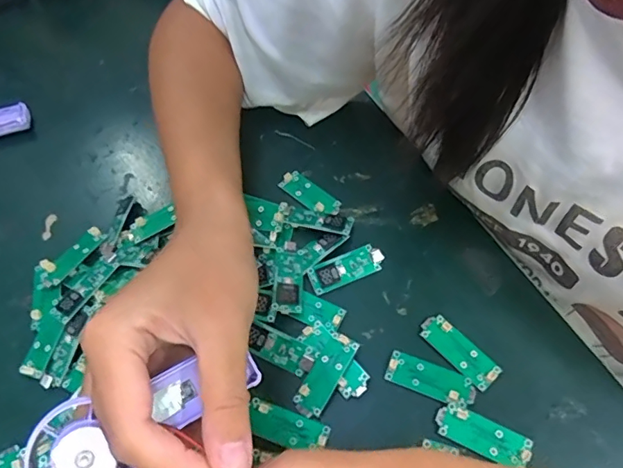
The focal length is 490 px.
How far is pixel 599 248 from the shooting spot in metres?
0.278

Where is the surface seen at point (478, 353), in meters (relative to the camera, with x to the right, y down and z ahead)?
(0.102, 0.073, 0.297)

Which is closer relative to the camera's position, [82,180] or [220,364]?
[220,364]

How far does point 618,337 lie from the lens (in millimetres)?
314

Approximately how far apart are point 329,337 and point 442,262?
3.73 inches

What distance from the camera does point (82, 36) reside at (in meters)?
0.465

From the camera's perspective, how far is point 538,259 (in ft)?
1.079

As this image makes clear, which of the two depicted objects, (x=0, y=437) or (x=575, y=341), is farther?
(x=575, y=341)

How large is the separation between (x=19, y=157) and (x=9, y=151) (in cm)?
1.2

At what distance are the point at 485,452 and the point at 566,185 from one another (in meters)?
0.152

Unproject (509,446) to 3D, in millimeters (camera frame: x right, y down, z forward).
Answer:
(109, 117, 269)

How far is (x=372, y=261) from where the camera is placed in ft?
1.088

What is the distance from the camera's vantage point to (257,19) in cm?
32.3

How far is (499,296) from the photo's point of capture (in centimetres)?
31.8

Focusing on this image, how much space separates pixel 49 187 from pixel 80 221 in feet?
0.150

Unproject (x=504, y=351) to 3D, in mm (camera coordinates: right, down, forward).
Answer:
(119, 72, 301)

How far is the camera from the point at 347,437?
27.5cm

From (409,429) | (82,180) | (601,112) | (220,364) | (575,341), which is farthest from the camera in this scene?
(82,180)

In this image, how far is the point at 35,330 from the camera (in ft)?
1.029

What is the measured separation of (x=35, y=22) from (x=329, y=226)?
37.4cm

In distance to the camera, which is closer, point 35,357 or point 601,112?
point 601,112

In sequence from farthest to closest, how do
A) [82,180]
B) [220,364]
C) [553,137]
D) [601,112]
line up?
[82,180], [553,137], [601,112], [220,364]

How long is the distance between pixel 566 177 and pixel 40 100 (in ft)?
1.357
